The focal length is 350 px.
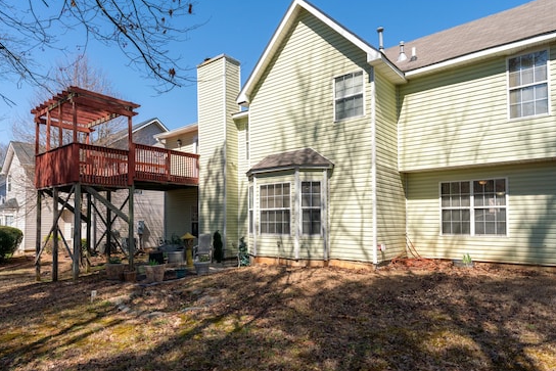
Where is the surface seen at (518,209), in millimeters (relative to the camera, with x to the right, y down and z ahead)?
(6489, 634, 9457)

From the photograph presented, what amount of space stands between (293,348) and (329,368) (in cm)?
72

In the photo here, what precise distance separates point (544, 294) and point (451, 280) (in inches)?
70.1

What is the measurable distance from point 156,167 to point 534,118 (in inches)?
469

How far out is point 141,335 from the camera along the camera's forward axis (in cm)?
523

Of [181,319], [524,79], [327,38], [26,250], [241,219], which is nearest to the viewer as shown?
[181,319]

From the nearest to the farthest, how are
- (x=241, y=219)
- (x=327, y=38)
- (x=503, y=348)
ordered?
1. (x=503, y=348)
2. (x=327, y=38)
3. (x=241, y=219)

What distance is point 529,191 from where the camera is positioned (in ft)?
30.6

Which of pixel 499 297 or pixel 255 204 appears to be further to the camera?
pixel 255 204

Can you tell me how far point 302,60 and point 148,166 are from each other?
6648 millimetres

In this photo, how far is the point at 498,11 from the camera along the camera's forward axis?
11994mm

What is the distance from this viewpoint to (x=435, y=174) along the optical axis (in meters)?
10.8

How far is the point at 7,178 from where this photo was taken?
72.1 ft

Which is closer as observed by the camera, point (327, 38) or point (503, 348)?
point (503, 348)

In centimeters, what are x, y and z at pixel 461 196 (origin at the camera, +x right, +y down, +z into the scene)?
(547, 34, 1045)

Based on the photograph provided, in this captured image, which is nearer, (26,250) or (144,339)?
(144,339)

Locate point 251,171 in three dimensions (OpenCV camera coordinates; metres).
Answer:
(-0.87, -0.48, 11.59)

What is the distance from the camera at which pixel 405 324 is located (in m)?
5.34

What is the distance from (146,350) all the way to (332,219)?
6.81 meters

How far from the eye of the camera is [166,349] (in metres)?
4.68

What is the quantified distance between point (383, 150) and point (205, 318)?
22.9 feet

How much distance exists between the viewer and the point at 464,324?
5286 millimetres

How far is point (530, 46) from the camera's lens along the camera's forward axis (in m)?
8.89
